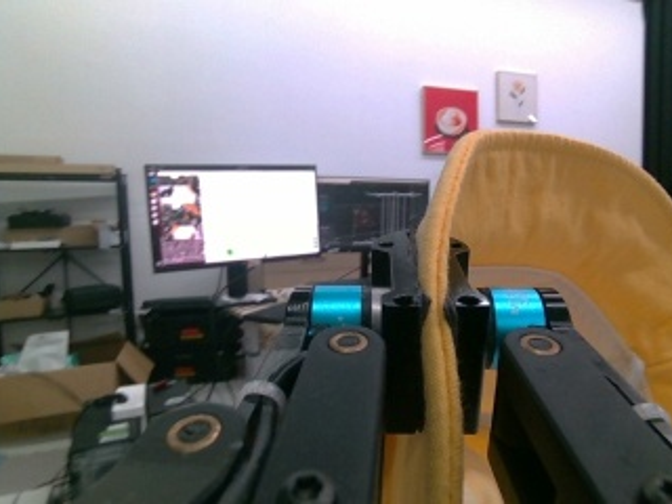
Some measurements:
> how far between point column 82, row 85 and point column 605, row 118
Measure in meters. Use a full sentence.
Measured point to point, point column 82, row 85 and point column 605, row 118 are 4.1 m apart.
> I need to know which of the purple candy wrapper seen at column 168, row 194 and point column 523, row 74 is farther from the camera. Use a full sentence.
I don't see any purple candy wrapper in this image.
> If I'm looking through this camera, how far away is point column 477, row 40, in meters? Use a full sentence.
Looking through the camera, point column 477, row 40 is about 3.5 m away.
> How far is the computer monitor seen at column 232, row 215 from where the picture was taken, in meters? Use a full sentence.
The camera sees the computer monitor seen at column 232, row 215 at a depth of 1.7 m.
